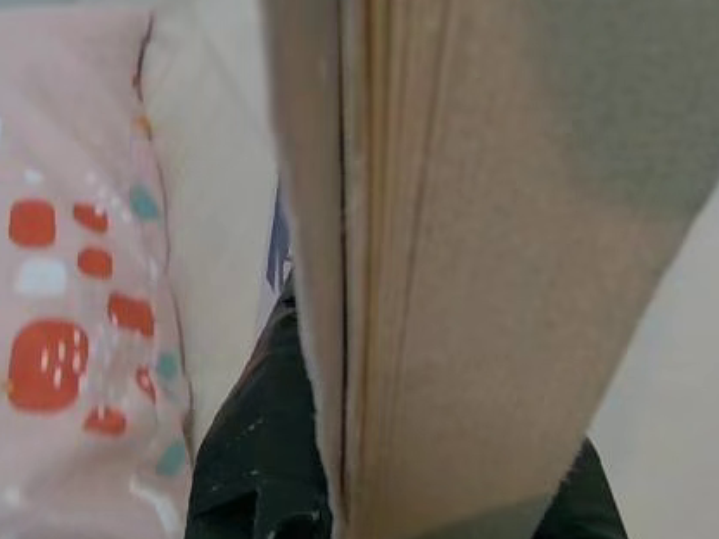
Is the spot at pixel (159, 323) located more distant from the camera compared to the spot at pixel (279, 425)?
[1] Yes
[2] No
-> 1
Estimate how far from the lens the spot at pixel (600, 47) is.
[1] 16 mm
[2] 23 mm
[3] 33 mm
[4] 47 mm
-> 4
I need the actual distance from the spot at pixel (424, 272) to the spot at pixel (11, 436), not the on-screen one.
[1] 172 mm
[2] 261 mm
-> 2
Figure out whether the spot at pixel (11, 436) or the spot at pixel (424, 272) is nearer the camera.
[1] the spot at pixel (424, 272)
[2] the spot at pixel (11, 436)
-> 1
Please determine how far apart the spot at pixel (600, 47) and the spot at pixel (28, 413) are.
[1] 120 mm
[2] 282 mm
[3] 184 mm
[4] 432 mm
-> 2
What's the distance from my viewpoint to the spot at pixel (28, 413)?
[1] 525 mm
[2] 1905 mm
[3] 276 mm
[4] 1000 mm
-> 3
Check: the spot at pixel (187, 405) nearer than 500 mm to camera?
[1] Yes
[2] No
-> 1
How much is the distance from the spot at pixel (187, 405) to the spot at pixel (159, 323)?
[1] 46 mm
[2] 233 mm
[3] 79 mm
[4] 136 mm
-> 1
